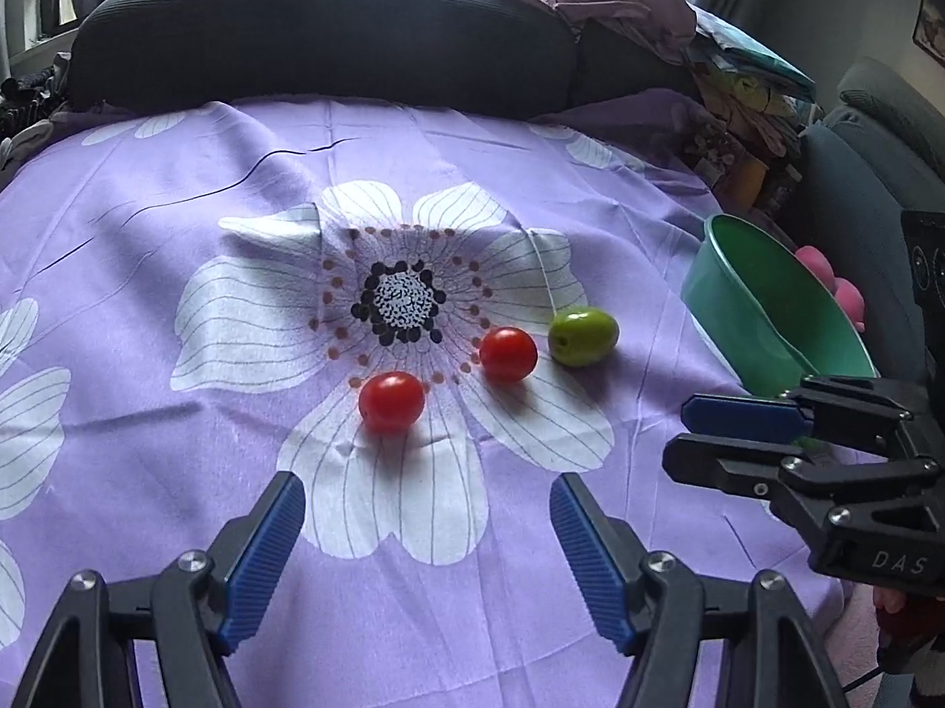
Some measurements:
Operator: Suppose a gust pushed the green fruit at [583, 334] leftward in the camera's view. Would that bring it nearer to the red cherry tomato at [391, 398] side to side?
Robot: yes
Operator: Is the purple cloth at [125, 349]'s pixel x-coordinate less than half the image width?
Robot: yes
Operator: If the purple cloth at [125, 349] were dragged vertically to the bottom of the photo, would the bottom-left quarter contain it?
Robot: yes
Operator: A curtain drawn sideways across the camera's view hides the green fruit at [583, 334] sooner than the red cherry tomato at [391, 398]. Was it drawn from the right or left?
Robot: right
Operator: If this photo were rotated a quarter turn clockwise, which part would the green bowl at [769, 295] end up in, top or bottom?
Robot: bottom
